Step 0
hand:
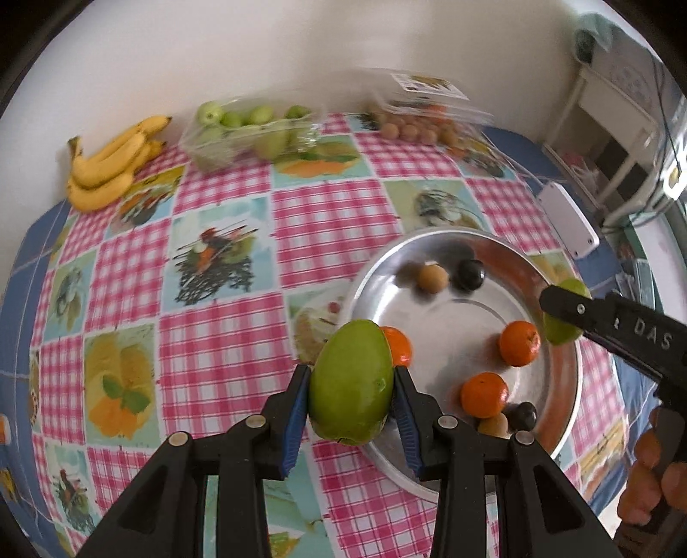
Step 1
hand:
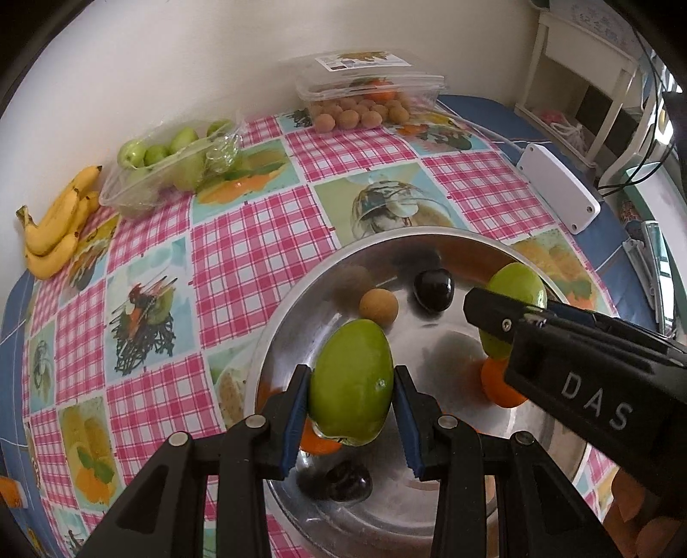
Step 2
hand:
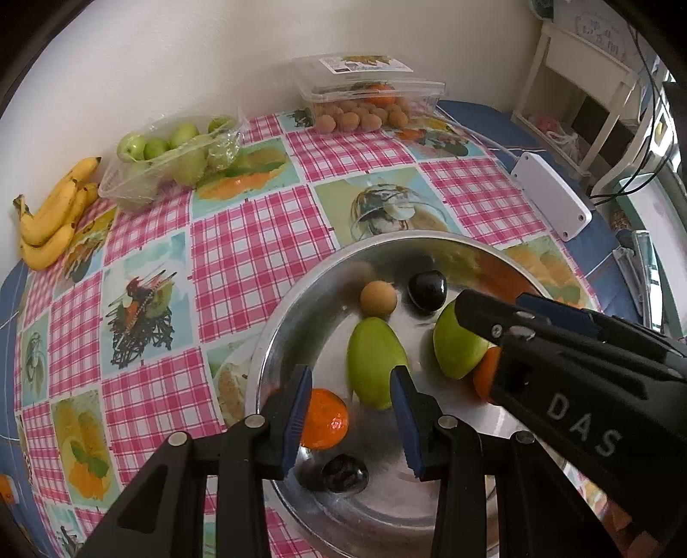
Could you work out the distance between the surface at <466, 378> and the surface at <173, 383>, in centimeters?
21.7 cm
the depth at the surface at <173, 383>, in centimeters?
16.0 cm
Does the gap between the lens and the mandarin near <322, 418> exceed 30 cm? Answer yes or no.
No
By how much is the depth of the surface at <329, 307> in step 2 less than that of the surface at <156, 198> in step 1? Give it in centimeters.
4.6 cm
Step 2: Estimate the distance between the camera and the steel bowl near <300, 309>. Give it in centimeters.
16.0 cm
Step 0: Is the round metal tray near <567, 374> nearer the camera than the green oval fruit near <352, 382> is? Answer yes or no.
No
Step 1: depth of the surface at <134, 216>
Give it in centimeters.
22.1 cm
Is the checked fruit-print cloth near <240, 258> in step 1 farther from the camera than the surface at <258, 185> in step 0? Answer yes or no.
No
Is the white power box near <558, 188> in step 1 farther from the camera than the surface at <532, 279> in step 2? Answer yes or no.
Yes
